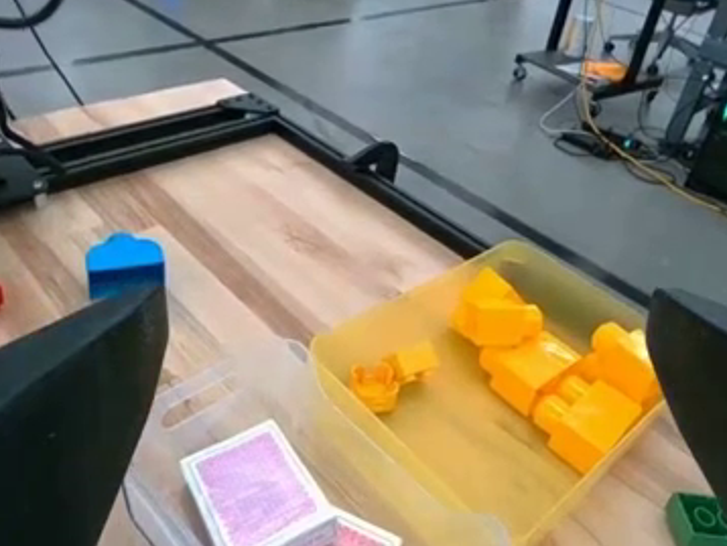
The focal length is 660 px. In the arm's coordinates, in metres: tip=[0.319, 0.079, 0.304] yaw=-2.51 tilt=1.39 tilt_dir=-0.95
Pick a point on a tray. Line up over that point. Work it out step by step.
Tray: at (370, 348)
Spot straight below the gripper: below the image
Error right in the image ≈ 0.032 m
Error up in the image ≈ 0.295 m
Image right, in the arm's axes = (cos(yaw), sin(yaw)) = (cos(-2.51), sin(-2.51)) = (-0.807, -0.590)
Image up, in the arm's axes = (-sin(yaw), cos(yaw)) = (0.590, -0.807)
Move = error right × image right + error up × image up = 0.032 × (-0.807, -0.590) + 0.295 × (0.590, -0.807) = (0.148, -0.257) m
New position = tip + move = (0.319, 0.079) + (0.148, -0.257) = (0.467, -0.178) m
Distance to move = √(0.148² + (-0.257)²) = 0.297 m
Lined up to begin with (within 0.02 m)? 0.297 ≥ 0.02, so no
